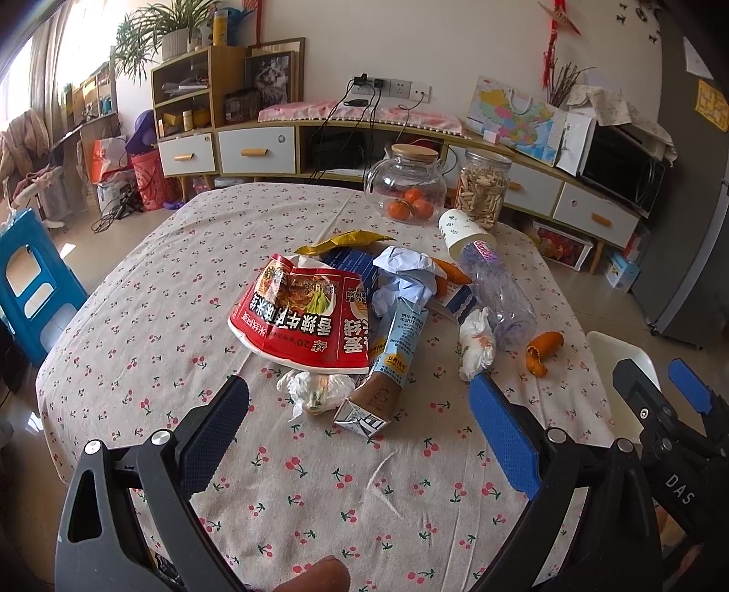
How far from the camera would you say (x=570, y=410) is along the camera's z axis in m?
0.222

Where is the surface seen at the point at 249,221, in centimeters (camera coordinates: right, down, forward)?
(-19.3, -14.0, 45.4)

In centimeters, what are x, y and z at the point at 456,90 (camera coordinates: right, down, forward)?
(41.3, -89.0, 88.7)

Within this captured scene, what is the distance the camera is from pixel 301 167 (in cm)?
100.0

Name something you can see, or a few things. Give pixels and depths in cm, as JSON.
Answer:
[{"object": "squashed red noodle cup", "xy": [301, 318], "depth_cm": 22.6}, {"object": "crumpled white wrapper", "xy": [315, 387], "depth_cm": 21.1}, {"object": "table", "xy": [151, 318], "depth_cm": 28.0}, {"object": "milk carton", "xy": [392, 360], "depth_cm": 20.1}]

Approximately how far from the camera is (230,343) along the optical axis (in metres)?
0.267

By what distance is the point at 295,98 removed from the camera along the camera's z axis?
1019 millimetres

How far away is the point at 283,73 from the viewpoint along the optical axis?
92.9cm

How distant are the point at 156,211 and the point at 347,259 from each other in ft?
5.045

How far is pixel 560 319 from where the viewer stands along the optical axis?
1.083ft

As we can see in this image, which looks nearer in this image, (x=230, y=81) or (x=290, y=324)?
(x=290, y=324)

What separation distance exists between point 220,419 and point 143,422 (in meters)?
0.197

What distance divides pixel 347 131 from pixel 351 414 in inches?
41.44

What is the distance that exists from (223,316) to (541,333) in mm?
388

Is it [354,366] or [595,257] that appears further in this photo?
[595,257]

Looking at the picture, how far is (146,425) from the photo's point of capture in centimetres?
18.4

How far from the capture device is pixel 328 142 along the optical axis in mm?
955

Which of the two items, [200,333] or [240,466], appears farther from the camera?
[200,333]
